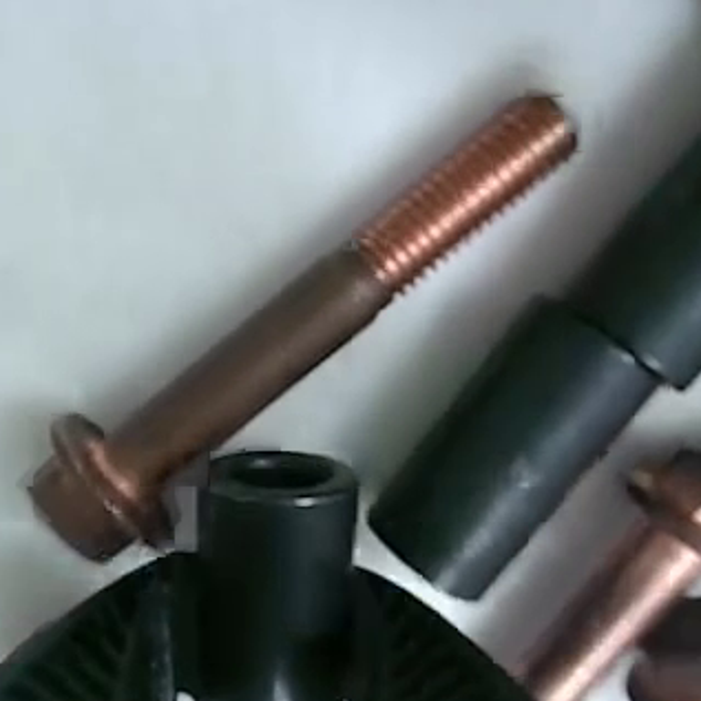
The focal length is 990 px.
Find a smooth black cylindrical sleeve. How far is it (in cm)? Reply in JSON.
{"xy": [268, 531], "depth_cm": 10.9}
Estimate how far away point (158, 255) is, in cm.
12.1
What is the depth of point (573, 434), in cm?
11.3
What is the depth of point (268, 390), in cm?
12.0
